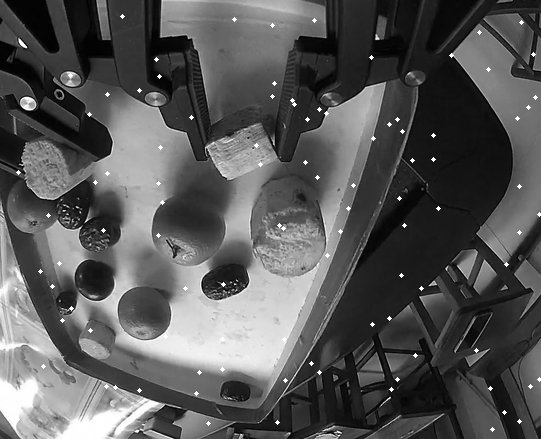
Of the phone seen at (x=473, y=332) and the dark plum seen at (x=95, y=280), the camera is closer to the dark plum.
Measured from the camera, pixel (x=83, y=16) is 4.8 cm away.
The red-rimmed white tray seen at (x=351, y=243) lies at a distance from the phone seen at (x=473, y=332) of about 83.1 cm.
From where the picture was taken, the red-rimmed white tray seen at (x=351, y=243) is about 13.0 cm away.
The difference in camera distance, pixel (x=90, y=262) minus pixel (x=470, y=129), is 3.0 cm.
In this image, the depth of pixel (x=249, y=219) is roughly 14.9 cm.
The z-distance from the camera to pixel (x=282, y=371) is 19.0 cm.
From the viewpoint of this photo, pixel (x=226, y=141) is 10.4 cm away.
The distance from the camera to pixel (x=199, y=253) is 12.5 cm.
